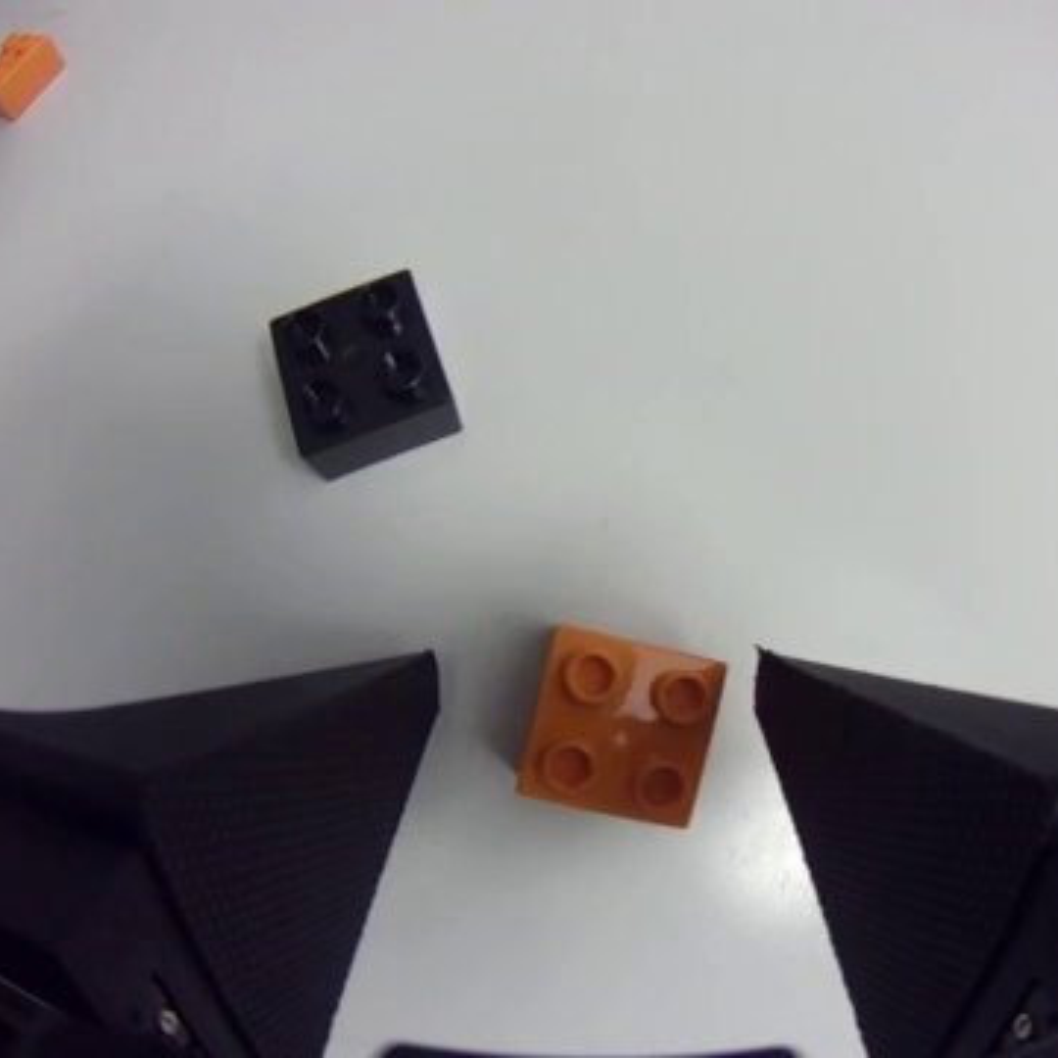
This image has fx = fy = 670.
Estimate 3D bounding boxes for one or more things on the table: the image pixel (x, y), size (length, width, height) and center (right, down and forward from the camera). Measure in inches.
1. black toy brick: [360, 368], [1.4, 1.2, 0.9], [-1.3, -1.1, 5.2] in

